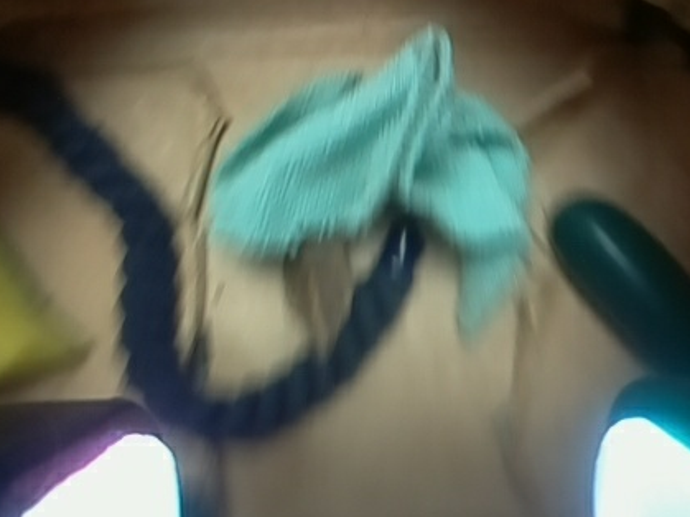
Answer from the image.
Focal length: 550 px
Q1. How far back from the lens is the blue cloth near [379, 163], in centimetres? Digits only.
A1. 14.8

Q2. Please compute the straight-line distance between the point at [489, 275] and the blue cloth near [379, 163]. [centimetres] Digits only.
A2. 4.8

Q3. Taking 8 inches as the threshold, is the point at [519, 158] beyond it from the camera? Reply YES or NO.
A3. NO

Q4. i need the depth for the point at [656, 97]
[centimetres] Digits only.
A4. 17.7

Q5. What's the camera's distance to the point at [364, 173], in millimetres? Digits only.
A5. 151

